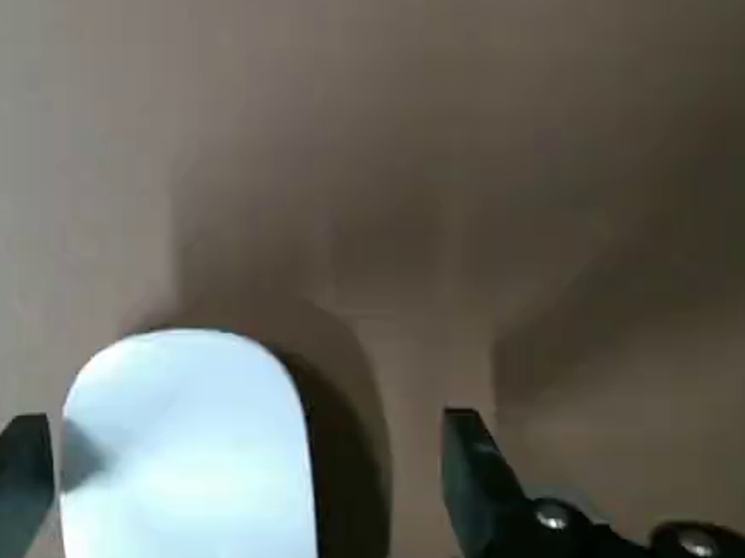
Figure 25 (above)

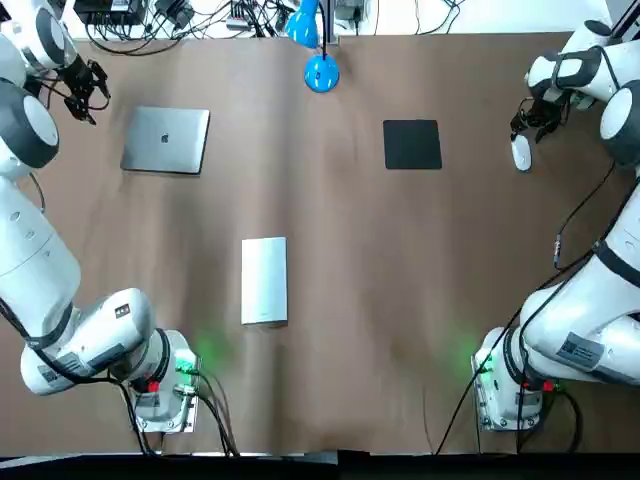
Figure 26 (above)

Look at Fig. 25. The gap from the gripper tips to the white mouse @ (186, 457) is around 2 cm.
